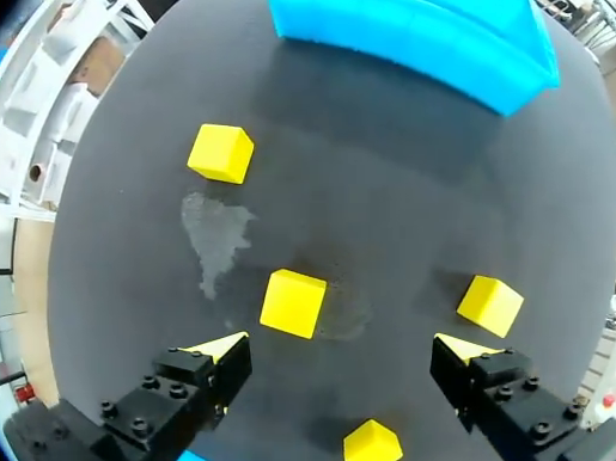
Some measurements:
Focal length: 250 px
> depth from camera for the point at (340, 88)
0.171 m
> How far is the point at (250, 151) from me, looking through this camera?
0.168 m
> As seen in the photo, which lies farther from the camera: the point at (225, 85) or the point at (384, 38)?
the point at (225, 85)
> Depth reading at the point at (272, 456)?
0.148 m
